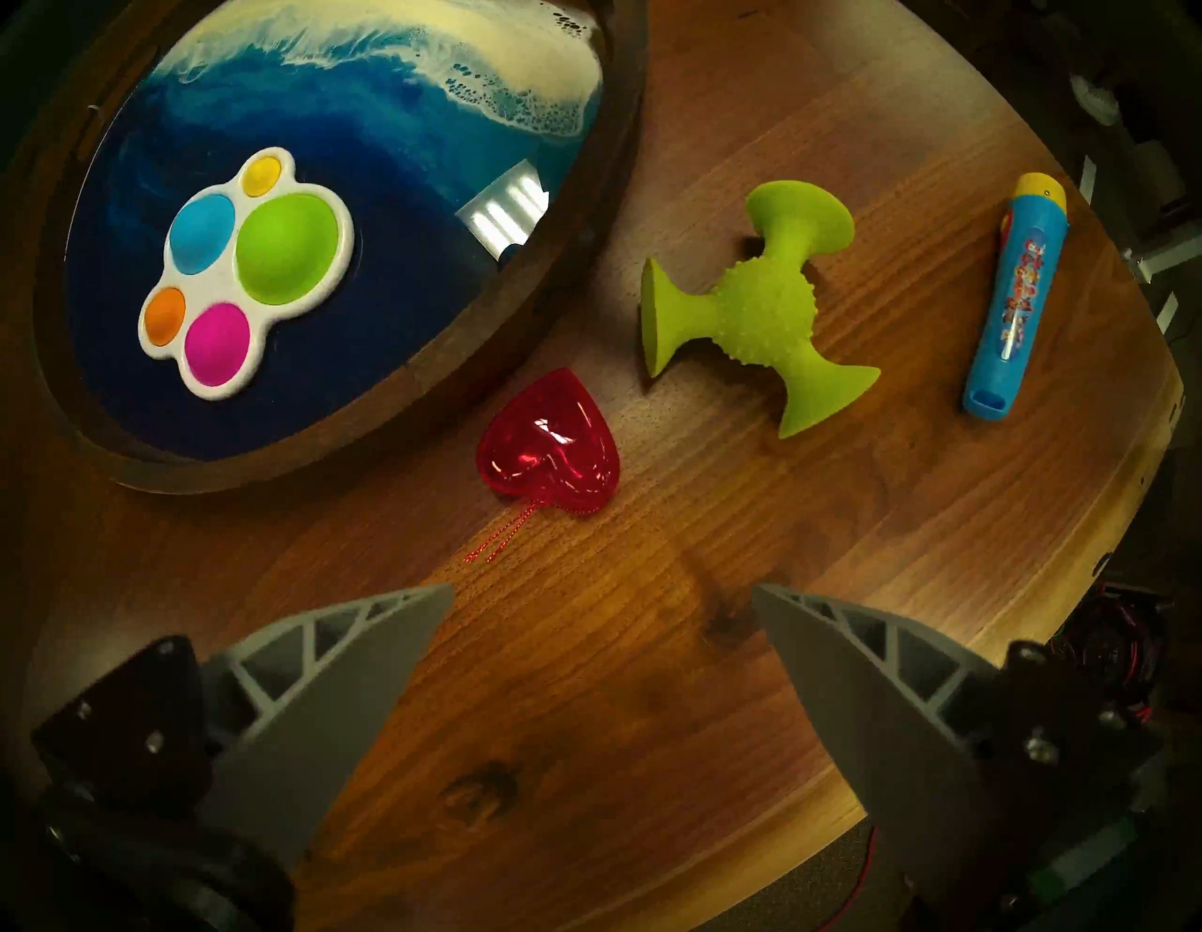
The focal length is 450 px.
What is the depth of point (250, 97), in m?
0.214
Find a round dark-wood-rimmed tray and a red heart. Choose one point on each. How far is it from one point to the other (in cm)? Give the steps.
Round dark-wood-rimmed tray: pixel (494, 331), depth ≈ 17.3 cm
Red heart: pixel (548, 451), depth ≈ 19.9 cm
Difference in the image plane ≈ 4.9 cm
Depth difference = 19.9 - 17.3 = 2.6 cm
Total distance = √(difference in the image plane² + depth difference²) = √(4.9² + 2.6²) = 5.5 cm
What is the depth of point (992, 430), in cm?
22.0
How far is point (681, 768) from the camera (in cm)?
21.7
